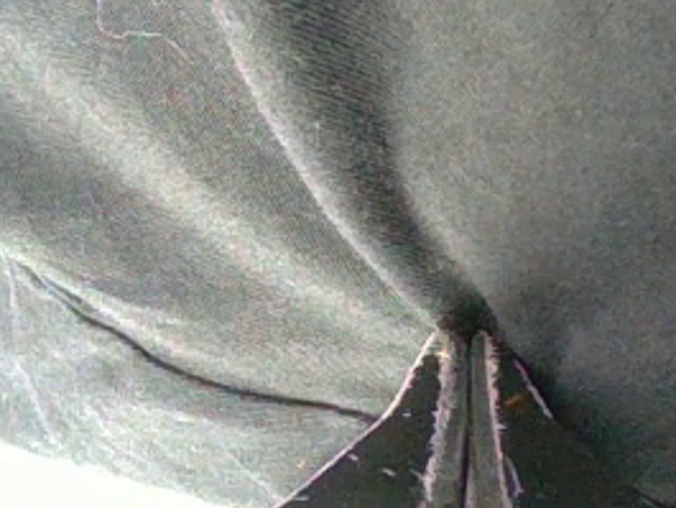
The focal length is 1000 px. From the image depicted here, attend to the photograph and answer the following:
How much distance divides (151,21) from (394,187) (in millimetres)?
52

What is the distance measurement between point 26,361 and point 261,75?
5.43 inches

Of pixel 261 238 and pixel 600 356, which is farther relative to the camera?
pixel 261 238

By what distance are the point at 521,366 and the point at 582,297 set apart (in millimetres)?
18

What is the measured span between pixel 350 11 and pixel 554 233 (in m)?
0.04

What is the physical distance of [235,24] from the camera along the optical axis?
13.4 cm

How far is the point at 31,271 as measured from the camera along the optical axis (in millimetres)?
219

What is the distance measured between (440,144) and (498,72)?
0.049ft

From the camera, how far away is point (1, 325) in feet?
0.83

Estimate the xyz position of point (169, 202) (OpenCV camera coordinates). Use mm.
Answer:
(-29, -9, 181)

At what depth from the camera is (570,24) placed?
0.354 ft

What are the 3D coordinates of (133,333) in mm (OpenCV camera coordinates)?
(-40, 16, 208)

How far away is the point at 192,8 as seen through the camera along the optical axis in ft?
0.51

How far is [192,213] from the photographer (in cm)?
17.8

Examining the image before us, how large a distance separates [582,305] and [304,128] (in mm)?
44

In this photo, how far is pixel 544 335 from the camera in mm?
135

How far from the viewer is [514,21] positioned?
0.11 meters

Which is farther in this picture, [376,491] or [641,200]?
[641,200]

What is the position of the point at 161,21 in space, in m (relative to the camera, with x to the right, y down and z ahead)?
(-0.027, -0.037, 0.161)

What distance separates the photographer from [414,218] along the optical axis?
0.14 metres

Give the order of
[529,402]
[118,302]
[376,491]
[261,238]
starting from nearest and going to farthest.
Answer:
[376,491]
[529,402]
[261,238]
[118,302]

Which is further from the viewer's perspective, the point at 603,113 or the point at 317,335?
the point at 317,335

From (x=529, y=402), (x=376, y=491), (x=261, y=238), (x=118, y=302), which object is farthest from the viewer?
(x=118, y=302)
